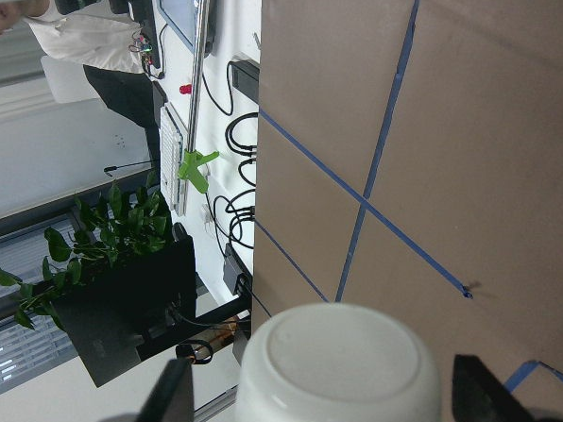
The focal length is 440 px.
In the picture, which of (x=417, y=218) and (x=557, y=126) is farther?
(x=417, y=218)

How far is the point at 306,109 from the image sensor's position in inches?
22.22

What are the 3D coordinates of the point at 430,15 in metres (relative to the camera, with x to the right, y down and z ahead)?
(0.125, -0.164, 0.367)

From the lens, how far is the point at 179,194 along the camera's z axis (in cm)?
139.7

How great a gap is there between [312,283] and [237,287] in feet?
1.738

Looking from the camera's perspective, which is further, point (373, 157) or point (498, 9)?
point (373, 157)

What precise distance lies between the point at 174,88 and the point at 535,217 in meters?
0.971

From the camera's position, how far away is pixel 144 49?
1157 mm

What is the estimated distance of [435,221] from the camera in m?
0.449

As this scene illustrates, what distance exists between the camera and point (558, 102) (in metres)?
0.308

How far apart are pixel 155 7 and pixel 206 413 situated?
3.553 ft

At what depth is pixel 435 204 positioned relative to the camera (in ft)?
1.443

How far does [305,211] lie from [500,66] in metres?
0.373

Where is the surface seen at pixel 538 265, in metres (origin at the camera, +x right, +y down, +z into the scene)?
(0.218, 0.046, 0.369)

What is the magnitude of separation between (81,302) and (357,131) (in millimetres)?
711

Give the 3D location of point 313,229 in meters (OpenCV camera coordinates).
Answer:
(0.048, 0.029, 0.666)

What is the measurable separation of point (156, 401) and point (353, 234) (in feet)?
1.580

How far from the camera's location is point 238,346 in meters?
1.304

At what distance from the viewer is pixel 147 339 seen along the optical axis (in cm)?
112.5

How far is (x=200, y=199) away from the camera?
1.294 metres

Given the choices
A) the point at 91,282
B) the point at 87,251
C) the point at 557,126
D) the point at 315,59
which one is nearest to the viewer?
the point at 557,126

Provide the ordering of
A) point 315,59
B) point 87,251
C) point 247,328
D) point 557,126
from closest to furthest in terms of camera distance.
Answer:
point 557,126 → point 315,59 → point 247,328 → point 87,251

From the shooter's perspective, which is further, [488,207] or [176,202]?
[176,202]
